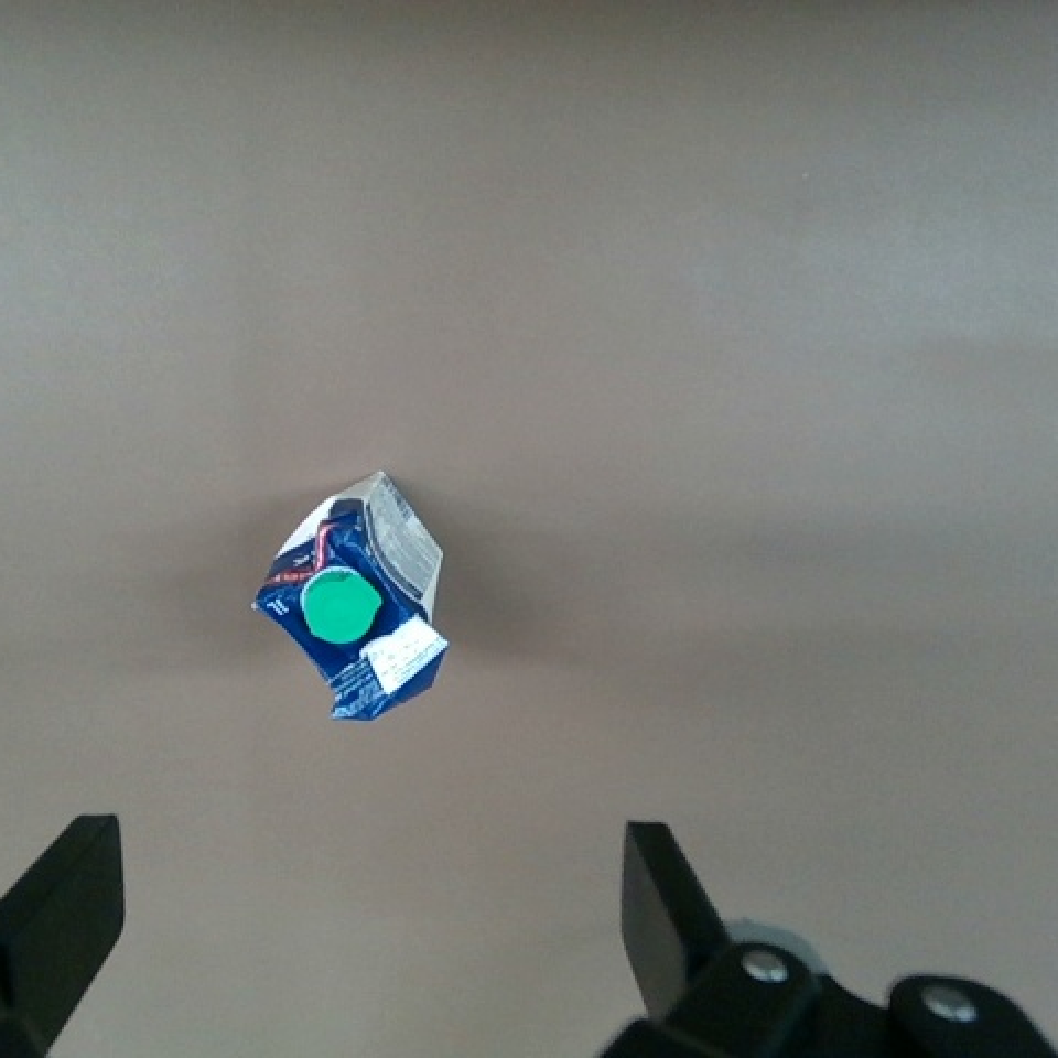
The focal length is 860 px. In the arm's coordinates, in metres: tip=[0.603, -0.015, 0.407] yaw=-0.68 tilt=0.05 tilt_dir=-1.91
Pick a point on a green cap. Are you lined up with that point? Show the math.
Green cap: pixel (340, 605)
Where the gripper would land: (401, 584)
Error right in the picture ≈ -0.026 m
Error up in the picture ≈ -0.007 m
Picture right, in the arm's axes = (cos(yaw), sin(yaw)) = (cos(-0.68), sin(-0.68)) = (0.778, -0.629)
Picture up, in the arm's axes = (-sin(yaw), cos(yaw)) = (0.629, 0.778)
Move = error right * picture right + error up * picture up = -0.026 * (0.778, -0.629) + (-0.007) * (0.629, 0.778) = (-0.025, 0.011) m
Goal = tip + move = (0.603, -0.015) + (-0.025, 0.011) = (0.578, -0.004) m
Length of the move = sqrt((-0.025)^2 + 0.011^2) = 0.027 m
Lined up (within 0.02 m)? 0.027 >= 0.02, so no
